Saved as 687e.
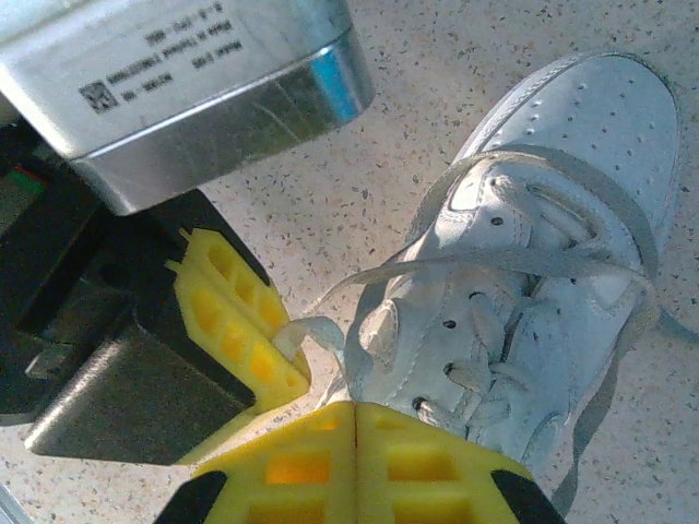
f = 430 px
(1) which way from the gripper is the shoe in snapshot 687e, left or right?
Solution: right
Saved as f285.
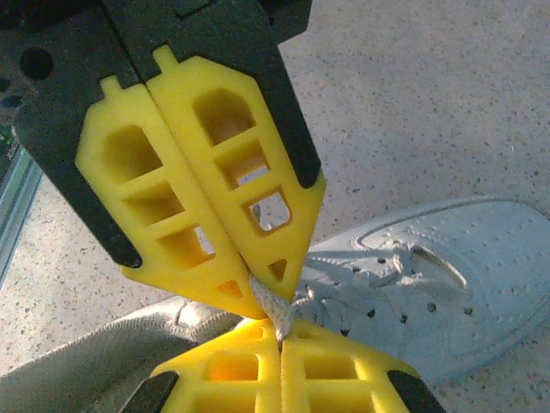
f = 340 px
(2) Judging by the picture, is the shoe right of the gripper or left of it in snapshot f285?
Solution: right
